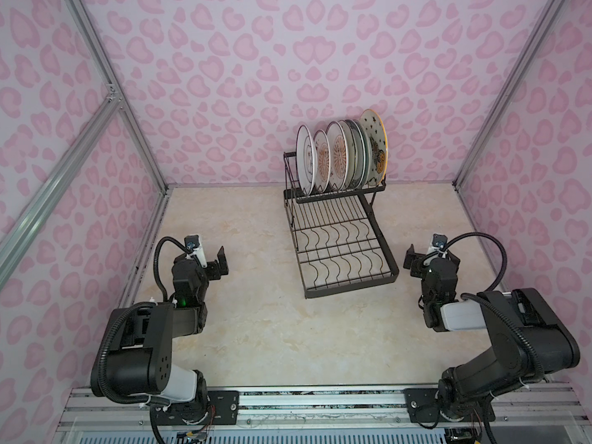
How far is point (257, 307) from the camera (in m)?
0.915
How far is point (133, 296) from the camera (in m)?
0.963
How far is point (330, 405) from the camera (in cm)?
76.2
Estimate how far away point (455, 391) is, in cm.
65.2
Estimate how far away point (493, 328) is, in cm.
49.9
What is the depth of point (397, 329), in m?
0.874
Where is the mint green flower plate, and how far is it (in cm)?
(361, 176), 84.1 cm
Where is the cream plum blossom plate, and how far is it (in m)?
(350, 178), 0.837 m
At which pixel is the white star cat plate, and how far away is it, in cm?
(379, 158), 86.8 cm
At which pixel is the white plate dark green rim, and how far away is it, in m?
(360, 176), 0.841 m
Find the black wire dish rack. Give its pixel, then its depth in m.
(342, 244), 1.027 m
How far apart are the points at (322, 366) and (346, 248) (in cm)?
36.5
